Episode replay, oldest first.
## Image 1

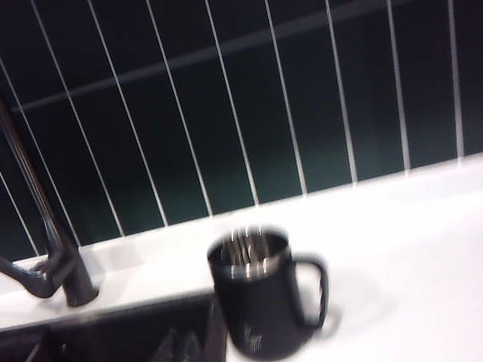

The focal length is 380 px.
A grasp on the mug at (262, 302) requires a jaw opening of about 4.3 inches.
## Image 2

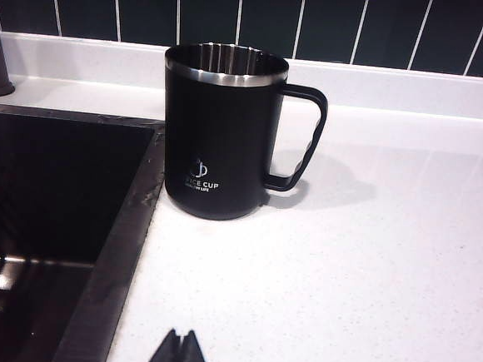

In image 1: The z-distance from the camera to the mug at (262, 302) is 13.6 inches.
